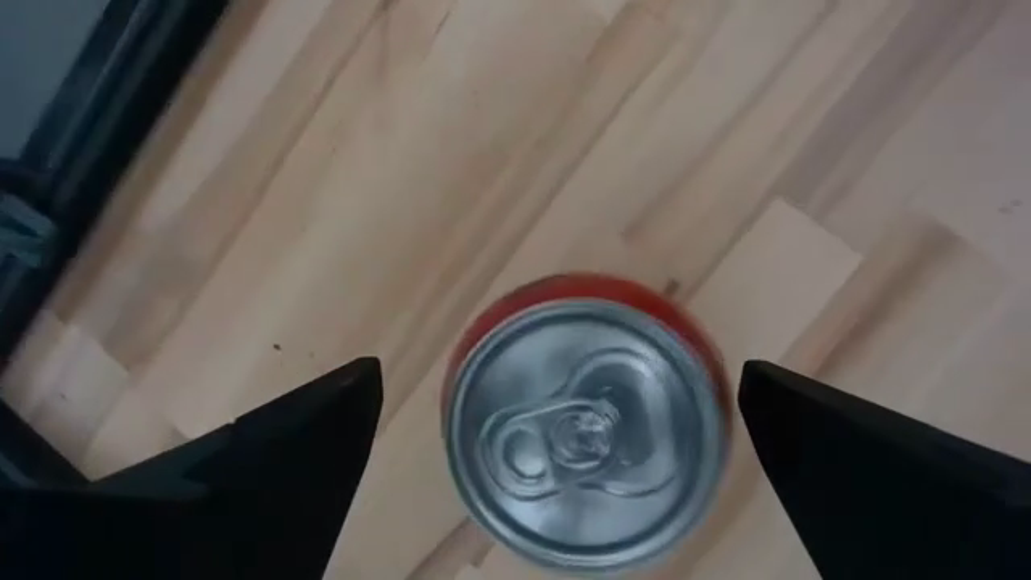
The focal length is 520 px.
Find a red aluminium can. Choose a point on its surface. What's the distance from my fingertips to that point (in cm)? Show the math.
Where the fingertips would meet: pixel (567, 386), depth ≈ 11.0 cm
Red aluminium can: pixel (585, 395), depth ≈ 9.8 cm
Ahead = object depth - fingertip depth = 9.8 - 11.0 = -1.2 cm
Right of the fingertips ≈ 0.2 cm
Down from the fingertips ≈ 0.0 cm
Straight-line distance = √(ahead² + right² + down²) = √((-1.2)² + 0.2² + 0.0²) = 1.2 cm
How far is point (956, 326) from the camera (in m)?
0.20
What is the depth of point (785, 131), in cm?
20.5
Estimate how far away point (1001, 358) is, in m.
0.20
